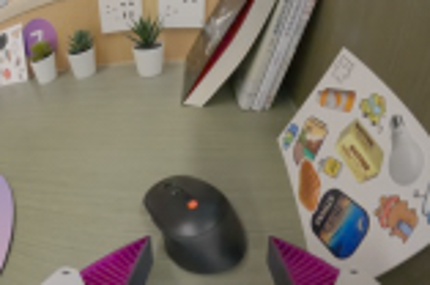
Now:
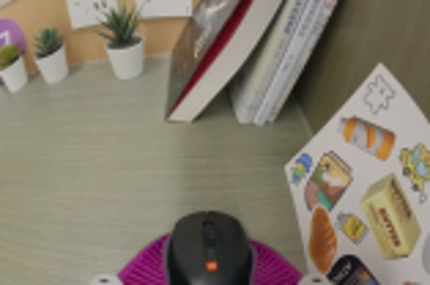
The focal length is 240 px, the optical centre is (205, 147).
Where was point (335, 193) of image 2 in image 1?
[316, 145]
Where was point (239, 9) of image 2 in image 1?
[239, 17]
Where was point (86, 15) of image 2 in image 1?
[115, 22]
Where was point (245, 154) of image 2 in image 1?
[245, 130]
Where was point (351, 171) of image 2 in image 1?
[326, 126]
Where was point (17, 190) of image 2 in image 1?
[49, 153]
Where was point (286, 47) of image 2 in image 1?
[275, 45]
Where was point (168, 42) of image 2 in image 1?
[183, 50]
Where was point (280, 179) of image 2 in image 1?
[274, 147]
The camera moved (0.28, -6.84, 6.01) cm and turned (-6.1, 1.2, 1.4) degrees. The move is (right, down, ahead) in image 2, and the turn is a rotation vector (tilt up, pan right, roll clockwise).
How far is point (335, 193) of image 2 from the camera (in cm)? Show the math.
In image 1: (316, 145)
Lens distortion: too large to triangulate
Estimated depth ≈ 17.9 cm
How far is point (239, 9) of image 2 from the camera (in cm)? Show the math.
In image 1: (239, 17)
Lens distortion: too large to triangulate
Estimated depth ≈ 18.6 cm
